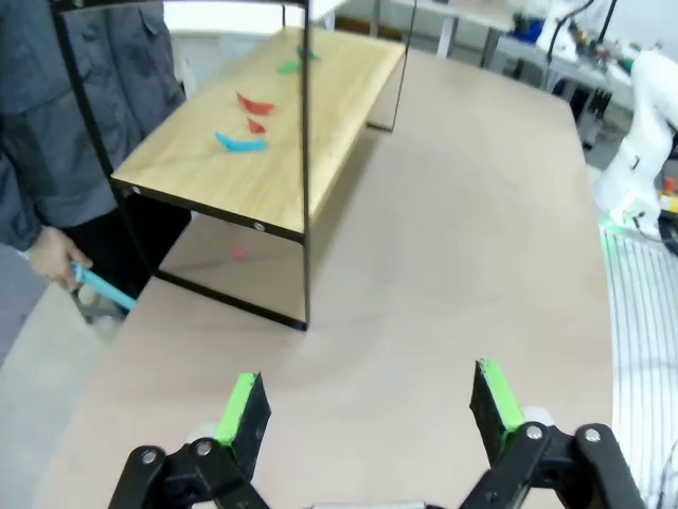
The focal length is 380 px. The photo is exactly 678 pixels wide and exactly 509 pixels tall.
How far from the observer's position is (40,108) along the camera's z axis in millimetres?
349

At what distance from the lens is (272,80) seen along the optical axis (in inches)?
16.33

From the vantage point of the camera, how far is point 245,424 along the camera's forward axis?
0.369 ft

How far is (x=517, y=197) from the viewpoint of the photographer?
57.1cm

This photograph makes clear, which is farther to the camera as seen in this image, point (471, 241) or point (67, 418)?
point (67, 418)

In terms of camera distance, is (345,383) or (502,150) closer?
(345,383)

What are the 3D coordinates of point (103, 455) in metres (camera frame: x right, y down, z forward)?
(-0.244, 0.197, 0.302)

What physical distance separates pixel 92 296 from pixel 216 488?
5.000 feet

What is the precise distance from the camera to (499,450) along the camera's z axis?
0.096 m

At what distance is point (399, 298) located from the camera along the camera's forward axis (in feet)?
1.464

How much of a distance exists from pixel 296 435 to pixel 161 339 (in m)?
0.181

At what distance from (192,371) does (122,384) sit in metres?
0.083

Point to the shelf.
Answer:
(318, 97)

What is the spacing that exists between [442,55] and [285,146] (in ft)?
6.278

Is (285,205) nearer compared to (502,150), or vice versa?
(285,205)

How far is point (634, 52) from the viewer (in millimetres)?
1866

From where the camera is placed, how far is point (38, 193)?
435mm

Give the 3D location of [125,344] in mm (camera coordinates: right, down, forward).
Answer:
(-246, 93, 380)
